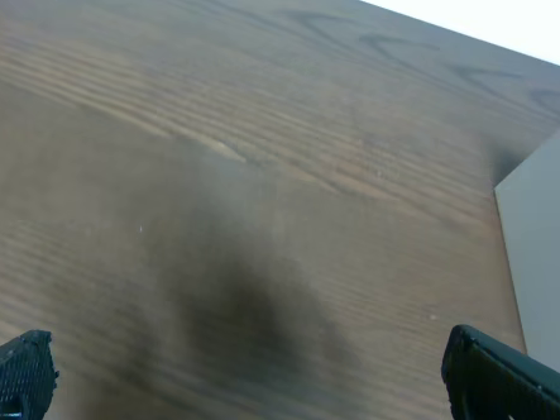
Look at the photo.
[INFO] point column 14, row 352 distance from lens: 2.9 in
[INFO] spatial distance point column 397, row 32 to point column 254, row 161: 12.4 in
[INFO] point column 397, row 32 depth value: 20.4 in
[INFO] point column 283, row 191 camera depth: 12.2 in
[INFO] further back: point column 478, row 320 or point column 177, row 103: point column 177, row 103
